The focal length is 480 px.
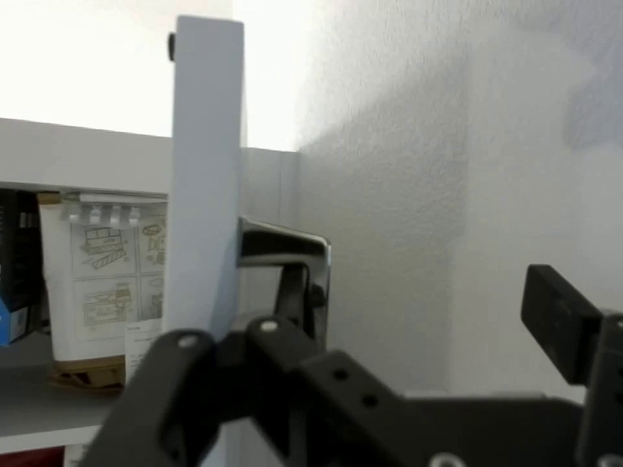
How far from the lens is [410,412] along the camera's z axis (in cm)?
8.0

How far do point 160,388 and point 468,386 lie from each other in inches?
10.28

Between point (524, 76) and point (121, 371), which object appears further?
point (121, 371)

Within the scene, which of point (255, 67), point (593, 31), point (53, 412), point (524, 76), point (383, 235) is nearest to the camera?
point (593, 31)

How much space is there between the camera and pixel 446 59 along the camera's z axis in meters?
0.33

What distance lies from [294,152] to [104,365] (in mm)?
313

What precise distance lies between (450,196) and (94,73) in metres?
0.66

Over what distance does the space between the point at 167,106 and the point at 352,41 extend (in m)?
0.45

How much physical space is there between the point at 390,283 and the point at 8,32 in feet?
2.27

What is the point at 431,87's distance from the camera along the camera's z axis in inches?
13.60

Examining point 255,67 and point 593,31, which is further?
point 255,67

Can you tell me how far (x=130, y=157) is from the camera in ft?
1.52

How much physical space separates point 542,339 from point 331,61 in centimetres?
39.9

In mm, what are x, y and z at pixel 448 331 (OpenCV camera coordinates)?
(95, 68, 325)

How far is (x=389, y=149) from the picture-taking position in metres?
0.39

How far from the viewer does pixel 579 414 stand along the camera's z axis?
0.09 metres

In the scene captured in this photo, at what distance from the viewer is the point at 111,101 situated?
77.0 cm

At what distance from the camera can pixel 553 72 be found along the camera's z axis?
0.840ft

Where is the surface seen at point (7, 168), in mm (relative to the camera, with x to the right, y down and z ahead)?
(-264, -56, 424)

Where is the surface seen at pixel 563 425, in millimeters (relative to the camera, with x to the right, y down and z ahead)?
(46, 35, 86)

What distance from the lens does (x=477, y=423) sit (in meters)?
0.09

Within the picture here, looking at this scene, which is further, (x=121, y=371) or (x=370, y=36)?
(x=121, y=371)

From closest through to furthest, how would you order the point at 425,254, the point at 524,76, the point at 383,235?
the point at 524,76, the point at 425,254, the point at 383,235
